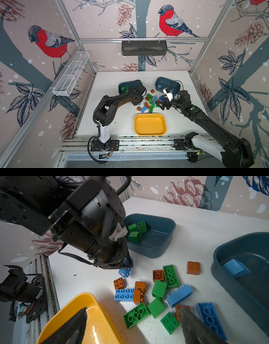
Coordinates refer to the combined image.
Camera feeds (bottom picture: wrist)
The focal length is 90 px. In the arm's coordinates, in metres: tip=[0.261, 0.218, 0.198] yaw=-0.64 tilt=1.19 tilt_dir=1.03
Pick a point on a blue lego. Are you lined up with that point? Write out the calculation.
Blue lego: at (235, 268)
Where the gripper would land if it went straight down: (152, 331)
Error right in the image ≈ 0.224 m
Error up in the image ≈ 0.108 m
Image right, in the arm's axes = (cos(yaw), sin(yaw)) = (cos(-0.64), sin(-0.64)) = (0.802, -0.597)
Image up, in the arm's axes = (-sin(yaw), cos(yaw)) = (0.597, 0.802)
Move = error right × image right + error up × image up = 0.224 × (0.802, -0.597) + 0.108 × (0.597, 0.802) = (0.244, -0.047) m
Target = tip + move = (0.261, 0.218) + (0.244, -0.047) = (0.505, 0.171) m
Length of the move = √(0.244² + (-0.047)²) = 0.248 m
Lined up (within 0.02 m)? 0.248 ≥ 0.02, so no
